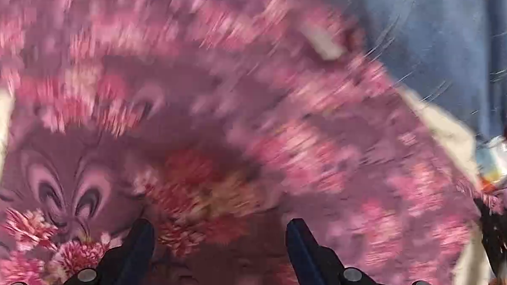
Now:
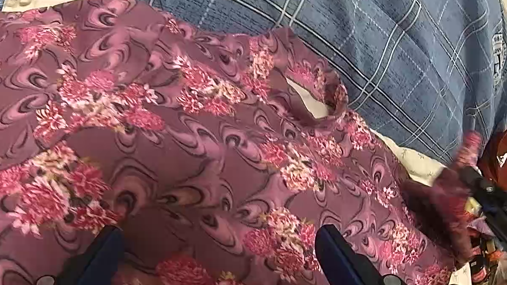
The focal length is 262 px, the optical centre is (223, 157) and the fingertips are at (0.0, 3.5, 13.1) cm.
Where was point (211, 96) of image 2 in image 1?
[227, 34]
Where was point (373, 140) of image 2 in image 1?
[388, 91]
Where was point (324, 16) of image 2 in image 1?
out of view
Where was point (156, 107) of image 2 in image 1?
[176, 41]
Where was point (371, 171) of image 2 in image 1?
[388, 116]
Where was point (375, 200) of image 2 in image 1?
[394, 139]
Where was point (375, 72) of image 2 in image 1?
[390, 24]
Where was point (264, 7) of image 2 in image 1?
out of view
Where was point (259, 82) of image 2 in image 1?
[273, 25]
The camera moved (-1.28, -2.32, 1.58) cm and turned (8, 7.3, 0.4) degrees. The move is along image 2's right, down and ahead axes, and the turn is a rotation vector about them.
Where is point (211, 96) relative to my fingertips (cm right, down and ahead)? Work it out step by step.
In image 1: (227, 34)
Lens distortion: too large to triangulate
Depth ≈ 16.4 cm
Right of the camera = (x - centre x) · depth / focal length = (211 - 223) · 16.4 / 262 = -0.8 cm
Down from the camera = (y - centre y) · depth / focal length = (96 - 157) · 16.4 / 262 = -3.8 cm
From the fingertips = (right, down, depth) - fingertips = (-0.8, -3.8, 16.4) - (0.0, 3.5, 13.1) = (-0.8, -7.3, 3.3) cm
Would the fingertips close on that exact spot? no
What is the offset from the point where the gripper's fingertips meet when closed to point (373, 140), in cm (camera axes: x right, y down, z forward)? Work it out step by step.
In image 1: (388, 91)
Lens distortion: too large to triangulate
Depth ≈ 25.4 cm
Right of the camera ≈ 16.5 cm
Down from the camera ≈ -1.9 cm
From the fingertips = (right, down, depth) - fingertips = (16.5, -1.9, 25.4) - (0.0, 3.5, 13.1) = (16.5, -5.4, 12.3) cm
Would the fingertips close on that exact spot? no
